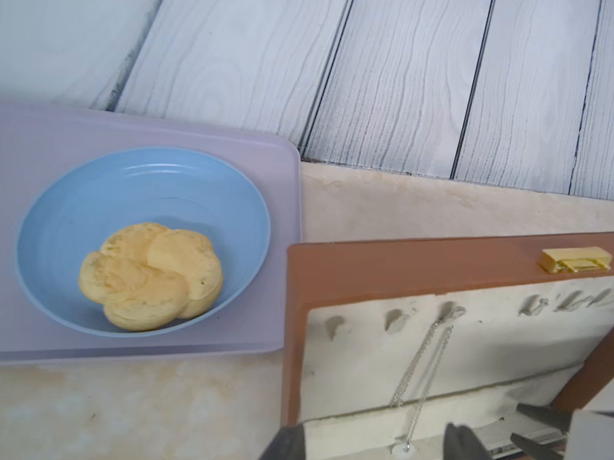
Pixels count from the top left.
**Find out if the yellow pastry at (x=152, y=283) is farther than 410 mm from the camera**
no

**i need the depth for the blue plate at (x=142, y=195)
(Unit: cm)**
~36 cm

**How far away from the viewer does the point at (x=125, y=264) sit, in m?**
~0.29 m

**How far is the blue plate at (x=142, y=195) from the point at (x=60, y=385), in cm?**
~16 cm

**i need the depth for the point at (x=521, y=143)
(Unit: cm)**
~44 cm

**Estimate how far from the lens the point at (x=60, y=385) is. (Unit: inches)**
~11 in

